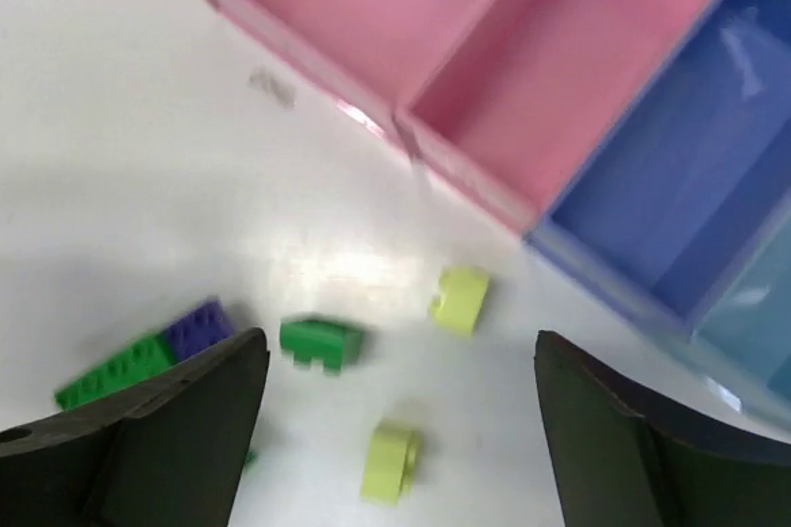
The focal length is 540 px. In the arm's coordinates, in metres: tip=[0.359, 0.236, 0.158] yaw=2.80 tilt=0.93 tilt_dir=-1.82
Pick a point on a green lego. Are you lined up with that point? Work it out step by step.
Green lego: at (313, 338)
Spot straight below the gripper: (437, 327)
Error right in the image ≈ -0.057 m
Error up in the image ≈ -0.006 m
Image right, in the arm's axes = (cos(yaw), sin(yaw)) = (cos(2.80), sin(2.80)) = (-0.942, 0.335)
Image up, in the arm's axes = (-sin(yaw), cos(yaw)) = (-0.335, -0.942)
Move = error right · image right + error up · image up = -0.057 · (-0.942, 0.335) + (-0.006) · (-0.335, -0.942) = (0.056, -0.013) m
New position = tip + move = (0.359, 0.236) + (0.056, -0.013) = (0.415, 0.223) m
Distance to move = √(0.056² + (-0.013)²) = 0.057 m
Lined up (within 0.02 m)? 0.057 ≥ 0.02, so no
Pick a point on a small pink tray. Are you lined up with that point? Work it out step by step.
Small pink tray: at (496, 64)
Spot straight below the gripper: (437, 327)
Error right in the image ≈ 0.029 m
Error up in the image ≈ 0.141 m
Image right, in the arm's axes = (cos(yaw), sin(yaw)) = (cos(2.80), sin(2.80)) = (-0.942, 0.335)
Image up, in the arm's axes = (-sin(yaw), cos(yaw)) = (-0.335, -0.942)
Move = error right · image right + error up · image up = 0.029 · (-0.942, 0.335) + 0.141 · (-0.335, -0.942) = (-0.075, -0.123) m
New position = tip + move = (0.359, 0.236) + (-0.075, -0.123) = (0.284, 0.113) m
Distance to move = √((-0.075)² + (-0.123)²) = 0.144 m
Lined up (within 0.02 m)? 0.144 ≥ 0.02, so no
